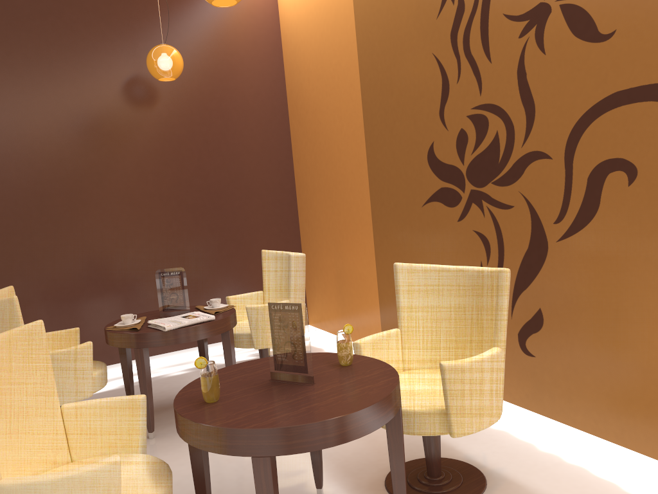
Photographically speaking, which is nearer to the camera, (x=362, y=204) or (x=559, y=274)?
(x=559, y=274)

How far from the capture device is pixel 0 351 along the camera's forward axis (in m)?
2.08

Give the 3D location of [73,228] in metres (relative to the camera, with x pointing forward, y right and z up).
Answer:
(4.91, -2.20, 0.16)

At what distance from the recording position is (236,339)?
4242 mm

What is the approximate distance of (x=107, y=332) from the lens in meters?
3.65

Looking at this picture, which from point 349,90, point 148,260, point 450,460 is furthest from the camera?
point 148,260

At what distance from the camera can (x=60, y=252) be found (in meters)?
4.85

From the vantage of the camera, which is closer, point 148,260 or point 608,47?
point 608,47

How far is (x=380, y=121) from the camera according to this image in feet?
14.0

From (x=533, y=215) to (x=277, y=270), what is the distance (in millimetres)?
2331

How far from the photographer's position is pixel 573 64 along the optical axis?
8.78ft

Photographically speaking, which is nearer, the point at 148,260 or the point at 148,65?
the point at 148,65

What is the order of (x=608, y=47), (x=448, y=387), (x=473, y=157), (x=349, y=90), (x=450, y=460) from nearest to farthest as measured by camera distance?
1. (x=448, y=387)
2. (x=608, y=47)
3. (x=450, y=460)
4. (x=473, y=157)
5. (x=349, y=90)

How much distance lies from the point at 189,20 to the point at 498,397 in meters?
4.50

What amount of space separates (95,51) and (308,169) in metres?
2.15

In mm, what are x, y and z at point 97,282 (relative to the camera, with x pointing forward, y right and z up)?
(5020, -2035, -309)

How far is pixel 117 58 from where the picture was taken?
5067 millimetres

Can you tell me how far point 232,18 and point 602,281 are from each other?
14.3 ft

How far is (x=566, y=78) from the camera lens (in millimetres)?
2722

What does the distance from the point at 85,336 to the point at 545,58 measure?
4.22 m

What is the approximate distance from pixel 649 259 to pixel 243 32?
4.42 metres

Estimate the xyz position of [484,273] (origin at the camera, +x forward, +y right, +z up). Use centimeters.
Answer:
(274, 75, -13)

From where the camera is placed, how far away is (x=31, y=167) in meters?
4.73
